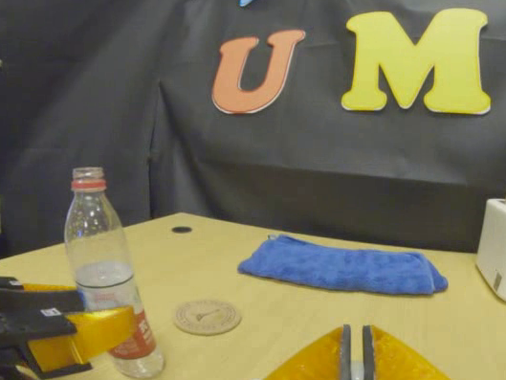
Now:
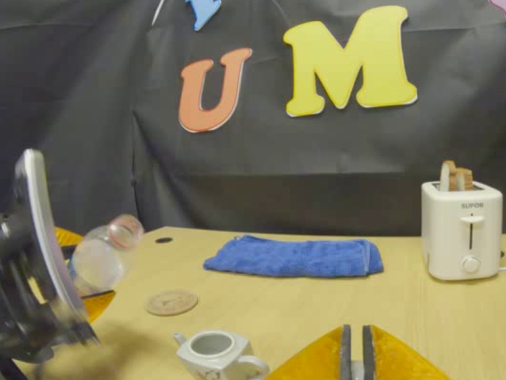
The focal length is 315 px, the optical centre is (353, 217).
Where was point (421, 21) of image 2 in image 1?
[498, 30]
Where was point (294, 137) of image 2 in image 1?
[345, 132]
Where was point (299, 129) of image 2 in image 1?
[353, 125]
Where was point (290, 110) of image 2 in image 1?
[345, 103]
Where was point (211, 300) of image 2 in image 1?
[257, 315]
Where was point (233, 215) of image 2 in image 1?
[263, 209]
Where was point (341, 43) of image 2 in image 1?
[413, 39]
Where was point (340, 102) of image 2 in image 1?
[404, 102]
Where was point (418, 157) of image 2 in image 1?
[483, 171]
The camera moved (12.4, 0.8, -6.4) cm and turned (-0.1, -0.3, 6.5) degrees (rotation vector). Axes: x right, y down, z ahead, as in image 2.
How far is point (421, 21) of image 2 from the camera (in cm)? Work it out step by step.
Same point in image 1: (498, 30)
Lens distortion: too large to triangulate
Estimated depth ≈ 62.7 cm
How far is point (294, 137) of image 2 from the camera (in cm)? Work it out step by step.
Same point in image 1: (345, 132)
Lens distortion: too large to triangulate
Estimated depth ≈ 84.0 cm
